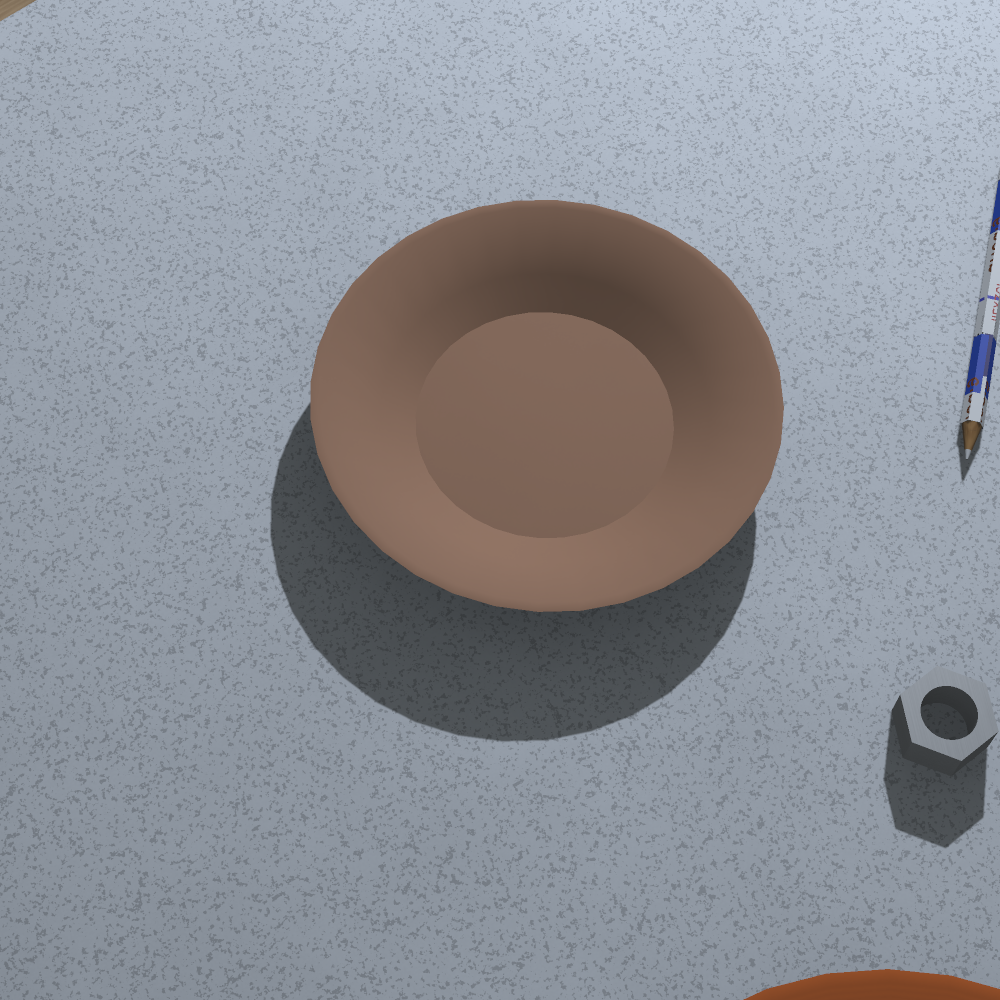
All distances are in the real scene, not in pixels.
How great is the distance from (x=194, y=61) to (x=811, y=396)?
0.798 feet

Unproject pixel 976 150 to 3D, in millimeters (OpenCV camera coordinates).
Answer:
(163, -119, 697)

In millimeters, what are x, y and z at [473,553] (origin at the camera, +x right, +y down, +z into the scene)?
(-8, 16, 611)

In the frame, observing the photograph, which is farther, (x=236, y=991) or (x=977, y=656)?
(x=977, y=656)

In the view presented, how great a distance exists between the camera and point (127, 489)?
631 millimetres

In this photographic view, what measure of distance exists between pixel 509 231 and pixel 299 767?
0.187 m

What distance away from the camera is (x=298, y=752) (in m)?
0.593

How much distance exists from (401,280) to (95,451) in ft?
0.361

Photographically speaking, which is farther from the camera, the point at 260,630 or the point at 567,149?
the point at 567,149

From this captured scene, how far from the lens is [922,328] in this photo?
2.180ft

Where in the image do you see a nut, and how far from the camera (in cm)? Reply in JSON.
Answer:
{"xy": [954, 696], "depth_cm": 59.8}

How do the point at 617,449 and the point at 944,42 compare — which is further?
the point at 944,42

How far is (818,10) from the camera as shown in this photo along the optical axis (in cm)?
72.4

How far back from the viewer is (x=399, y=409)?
63.8 centimetres

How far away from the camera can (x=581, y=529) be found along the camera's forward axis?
0.624 m

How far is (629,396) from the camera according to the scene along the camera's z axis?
2.118ft

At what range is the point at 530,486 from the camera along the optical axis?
0.630m

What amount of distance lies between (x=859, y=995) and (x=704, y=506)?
0.152 meters
